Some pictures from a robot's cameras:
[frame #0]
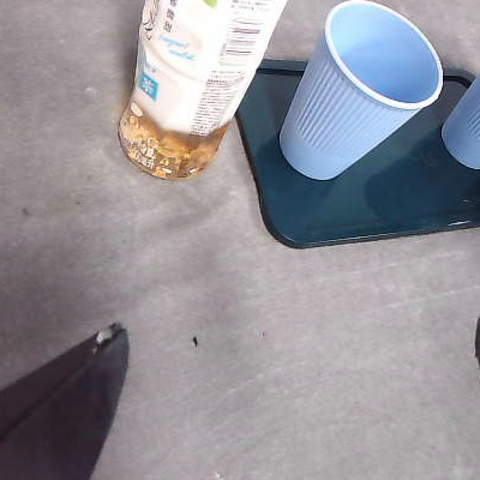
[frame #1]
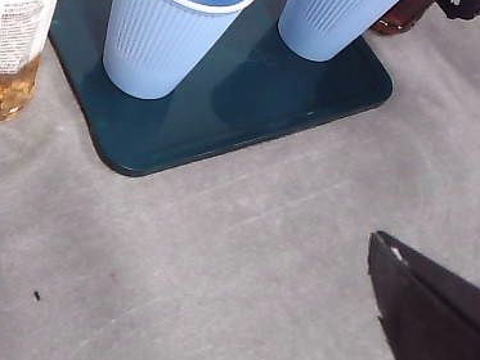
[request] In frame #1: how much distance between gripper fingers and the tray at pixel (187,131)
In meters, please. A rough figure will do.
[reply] 0.28 m.
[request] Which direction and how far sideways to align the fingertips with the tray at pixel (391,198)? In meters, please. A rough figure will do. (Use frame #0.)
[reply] Right by 0.07 m.
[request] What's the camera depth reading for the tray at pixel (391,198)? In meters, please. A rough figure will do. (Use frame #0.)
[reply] 0.42 m.
